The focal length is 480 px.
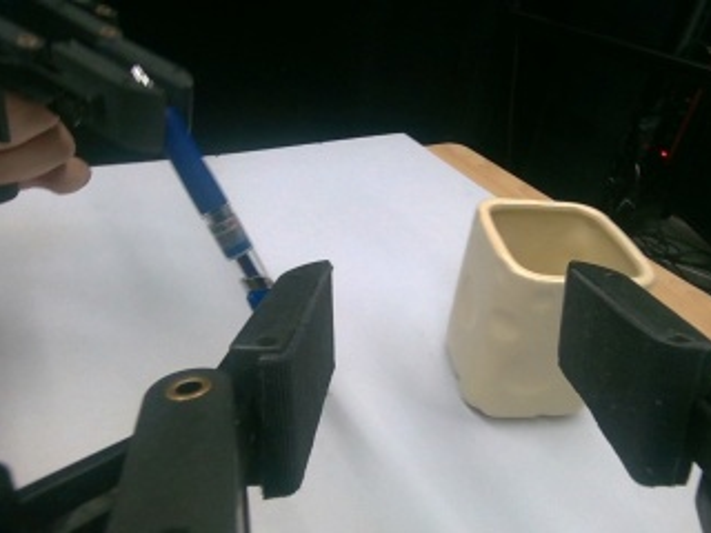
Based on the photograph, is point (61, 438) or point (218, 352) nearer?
point (61, 438)

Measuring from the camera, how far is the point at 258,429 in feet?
0.218

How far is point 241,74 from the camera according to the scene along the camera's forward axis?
1168mm

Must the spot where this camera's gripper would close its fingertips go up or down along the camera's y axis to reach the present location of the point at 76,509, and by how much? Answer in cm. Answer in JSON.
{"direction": "down", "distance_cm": 2.1}

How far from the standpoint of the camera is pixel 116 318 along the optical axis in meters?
0.322

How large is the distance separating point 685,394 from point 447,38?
1497 millimetres

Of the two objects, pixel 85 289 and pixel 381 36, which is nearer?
pixel 85 289

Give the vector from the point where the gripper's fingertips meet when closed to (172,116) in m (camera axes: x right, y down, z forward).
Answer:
(-0.084, -0.060, 0.068)

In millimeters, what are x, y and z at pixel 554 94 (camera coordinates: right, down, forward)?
(586, -507, 1371)

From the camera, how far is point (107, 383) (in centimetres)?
28.1

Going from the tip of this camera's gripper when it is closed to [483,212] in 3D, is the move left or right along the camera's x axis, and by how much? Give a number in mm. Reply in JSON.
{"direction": "right", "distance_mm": 52}

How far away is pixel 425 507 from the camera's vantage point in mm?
235

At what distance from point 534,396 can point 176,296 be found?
9.58 inches

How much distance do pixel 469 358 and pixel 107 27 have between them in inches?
9.14

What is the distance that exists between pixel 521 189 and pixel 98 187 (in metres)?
0.460

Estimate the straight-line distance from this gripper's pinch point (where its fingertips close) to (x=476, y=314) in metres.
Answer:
0.158

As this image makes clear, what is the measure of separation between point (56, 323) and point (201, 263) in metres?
0.101

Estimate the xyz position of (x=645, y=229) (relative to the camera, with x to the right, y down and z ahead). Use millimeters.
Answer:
(1177, -149, 1859)

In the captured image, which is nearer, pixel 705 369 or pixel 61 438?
pixel 705 369

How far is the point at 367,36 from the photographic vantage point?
1266 millimetres

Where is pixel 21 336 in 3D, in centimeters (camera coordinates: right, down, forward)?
(-19.7, 4.1, 30.1)

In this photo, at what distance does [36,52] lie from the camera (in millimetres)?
169

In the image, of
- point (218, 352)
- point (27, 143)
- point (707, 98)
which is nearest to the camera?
point (27, 143)

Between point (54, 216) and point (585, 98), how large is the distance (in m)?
1.397

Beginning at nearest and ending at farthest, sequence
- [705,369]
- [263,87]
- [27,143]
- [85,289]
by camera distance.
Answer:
1. [705,369]
2. [27,143]
3. [85,289]
4. [263,87]

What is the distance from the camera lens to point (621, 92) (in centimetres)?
132.3

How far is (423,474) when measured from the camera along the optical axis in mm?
250
